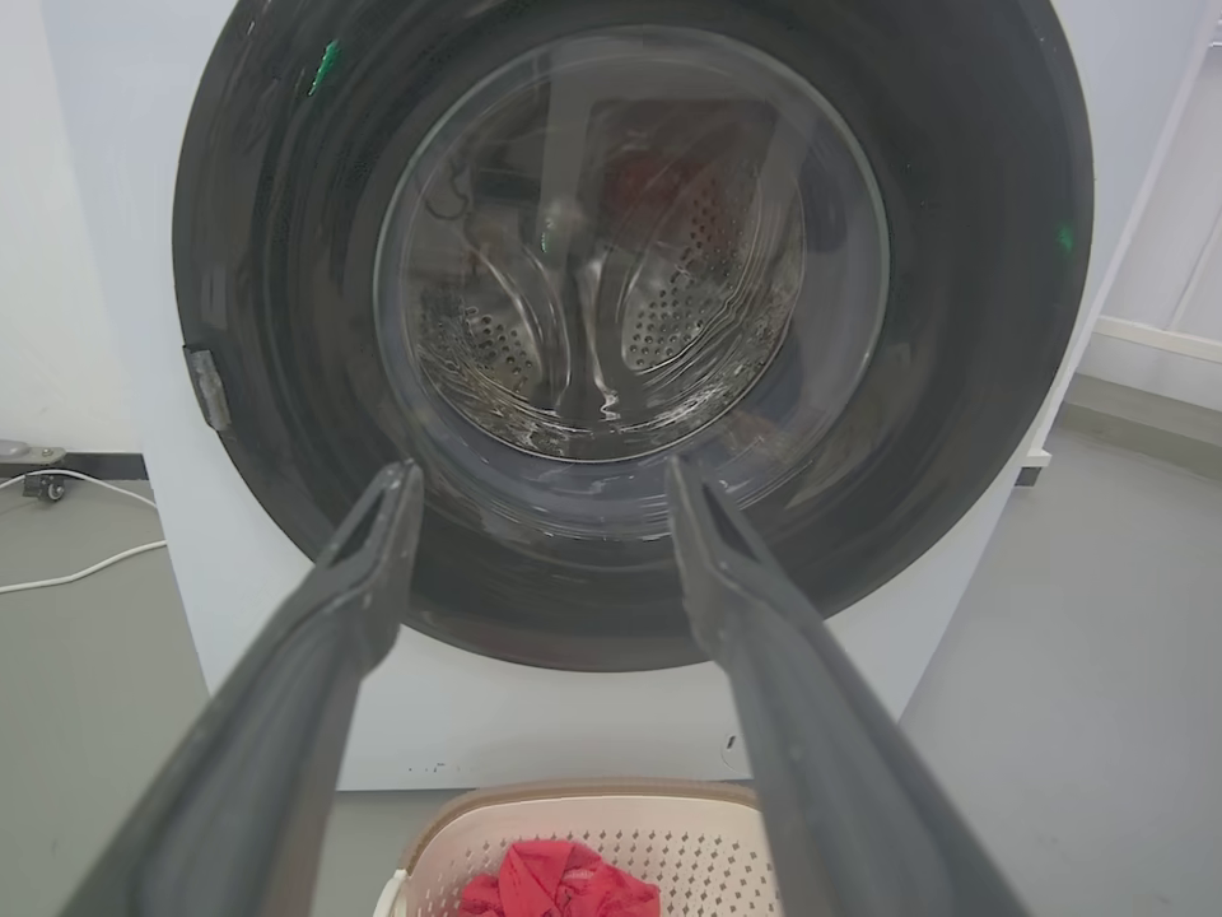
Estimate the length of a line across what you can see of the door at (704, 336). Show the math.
Actual size ≈ 49.4 cm
Edge pixels: (183, 336), (1069, 336)
Size in the image = 1069 − 183 = 886 px
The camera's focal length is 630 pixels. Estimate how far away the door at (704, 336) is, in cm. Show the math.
Distance from the camera = focal length × actual size ÷ size in the image = 630 × 49.4 ÷ 886 = 35.1 cm
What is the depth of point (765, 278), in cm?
41.3
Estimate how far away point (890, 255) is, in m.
0.353
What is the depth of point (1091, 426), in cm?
144.2
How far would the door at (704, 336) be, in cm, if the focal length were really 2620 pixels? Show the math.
Distance from the camera = focal length × actual size ÷ size in the image = 2620 × 49.4 ÷ 886 = 146.1 cm
